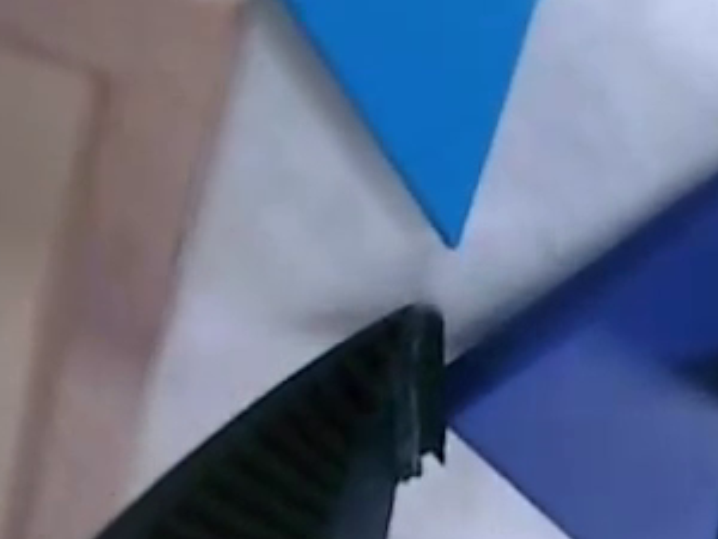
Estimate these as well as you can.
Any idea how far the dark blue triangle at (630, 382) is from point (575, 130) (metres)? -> The distance is about 0.028 metres.
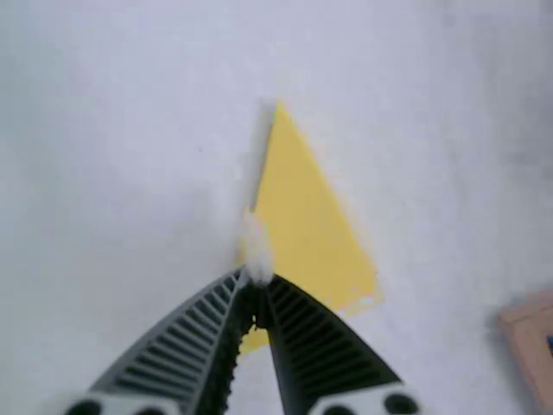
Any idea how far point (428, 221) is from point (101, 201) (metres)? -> The distance is about 0.116 metres.
